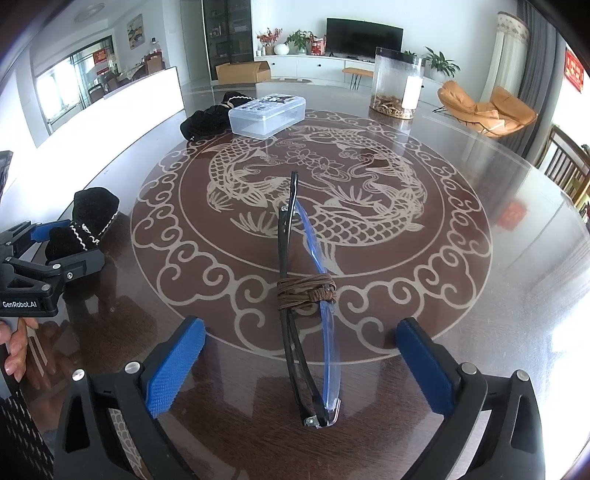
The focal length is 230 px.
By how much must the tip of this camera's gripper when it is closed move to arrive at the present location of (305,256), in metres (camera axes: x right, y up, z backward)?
(0.004, 0.034, -0.010)

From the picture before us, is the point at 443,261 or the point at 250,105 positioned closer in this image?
the point at 443,261

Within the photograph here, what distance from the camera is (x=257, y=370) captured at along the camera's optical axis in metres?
0.100

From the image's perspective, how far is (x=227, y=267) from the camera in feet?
0.441

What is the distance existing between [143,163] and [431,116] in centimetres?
50.7

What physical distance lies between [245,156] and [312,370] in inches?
7.82

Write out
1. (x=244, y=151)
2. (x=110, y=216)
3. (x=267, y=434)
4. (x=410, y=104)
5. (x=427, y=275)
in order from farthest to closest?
(x=410, y=104), (x=244, y=151), (x=110, y=216), (x=427, y=275), (x=267, y=434)

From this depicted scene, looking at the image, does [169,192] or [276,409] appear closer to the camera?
[276,409]

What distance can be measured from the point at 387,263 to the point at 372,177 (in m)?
0.092

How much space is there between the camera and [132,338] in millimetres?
104

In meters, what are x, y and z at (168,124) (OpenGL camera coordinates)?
(-0.224, 0.223, -0.300)

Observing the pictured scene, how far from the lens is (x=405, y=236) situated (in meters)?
0.149

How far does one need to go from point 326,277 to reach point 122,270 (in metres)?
0.146

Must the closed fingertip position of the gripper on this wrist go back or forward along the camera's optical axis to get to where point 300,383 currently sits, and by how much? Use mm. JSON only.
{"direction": "back", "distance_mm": 33}

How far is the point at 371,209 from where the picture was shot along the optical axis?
0.164 metres

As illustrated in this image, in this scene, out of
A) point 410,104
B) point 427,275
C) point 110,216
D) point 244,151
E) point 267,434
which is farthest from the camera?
point 410,104

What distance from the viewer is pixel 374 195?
175 millimetres

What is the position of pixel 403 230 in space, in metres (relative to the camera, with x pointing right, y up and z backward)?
(0.077, 0.017, -0.153)

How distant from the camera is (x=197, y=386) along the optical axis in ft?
0.304

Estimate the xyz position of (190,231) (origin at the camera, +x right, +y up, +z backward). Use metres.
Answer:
(-0.078, 0.016, -0.152)

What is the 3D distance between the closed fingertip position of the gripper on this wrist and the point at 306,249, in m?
0.041

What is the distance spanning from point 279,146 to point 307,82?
2616 mm

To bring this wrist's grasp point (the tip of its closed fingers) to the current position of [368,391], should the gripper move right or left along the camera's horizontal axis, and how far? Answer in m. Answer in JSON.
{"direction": "right", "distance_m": 0.033}

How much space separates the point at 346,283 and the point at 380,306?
0.024m

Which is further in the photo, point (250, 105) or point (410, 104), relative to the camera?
point (410, 104)

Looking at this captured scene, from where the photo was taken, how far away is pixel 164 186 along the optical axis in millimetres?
187

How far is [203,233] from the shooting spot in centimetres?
15.1
